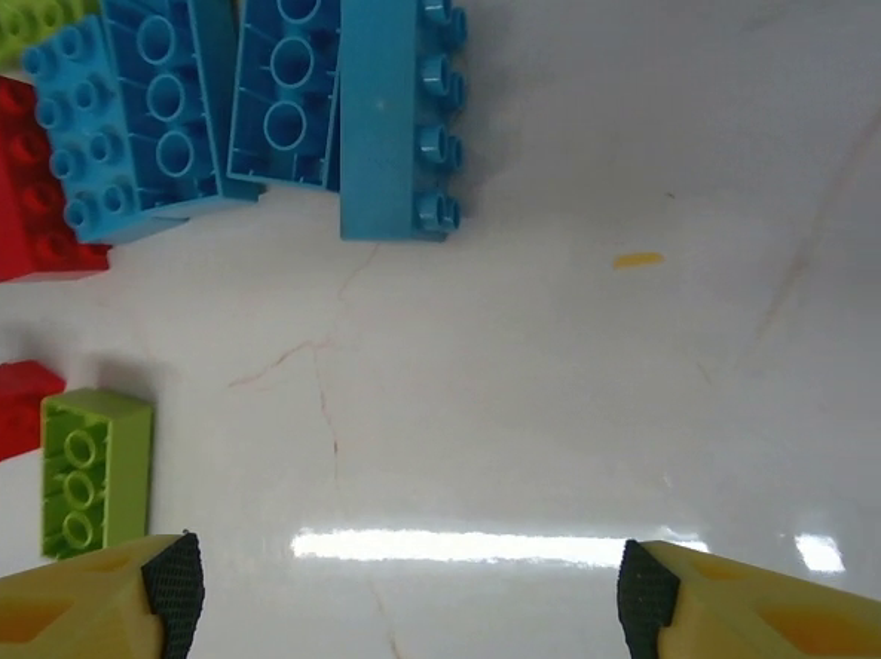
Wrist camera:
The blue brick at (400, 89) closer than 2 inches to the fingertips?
Nope.
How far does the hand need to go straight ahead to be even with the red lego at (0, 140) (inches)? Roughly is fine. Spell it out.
Five inches.
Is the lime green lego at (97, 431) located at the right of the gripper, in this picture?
Nope.
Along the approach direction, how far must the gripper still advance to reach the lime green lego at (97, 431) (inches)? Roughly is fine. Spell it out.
Four inches.
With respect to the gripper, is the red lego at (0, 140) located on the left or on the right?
Left.
